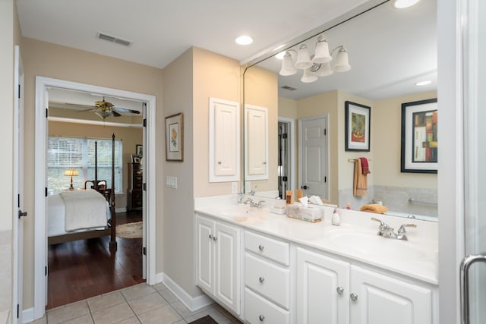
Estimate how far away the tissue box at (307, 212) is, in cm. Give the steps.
Edge pixels: (285, 210), (323, 215)
Physical span ~ 29.6 cm
Span in the image = sqrt((323 - 285)**2 + (215 - 210)**2) = 38 px
Focal length ~ 260 px
Distance = focal length * physical span / span in the image = 260 * 29.6 / 38 = 202.5 cm
